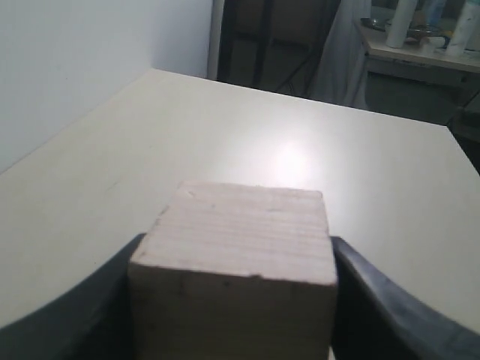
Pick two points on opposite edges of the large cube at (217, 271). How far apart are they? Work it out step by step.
True size: about 4.9 cm
Endpoints: (129, 271), (335, 271)
Size in the image = 335 - 129 = 206 px
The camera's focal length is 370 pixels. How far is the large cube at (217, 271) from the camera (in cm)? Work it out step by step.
Depth = focal length * true size / size in the image = 370 * 4.9 / 206 = 8.8 cm
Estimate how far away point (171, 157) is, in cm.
57.0
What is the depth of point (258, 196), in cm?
12.0
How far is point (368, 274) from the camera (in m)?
0.092
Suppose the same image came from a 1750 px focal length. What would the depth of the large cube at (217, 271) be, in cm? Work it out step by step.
Depth = focal length * true size / size in the image = 1750 * 4.9 / 206 = 41.6 cm
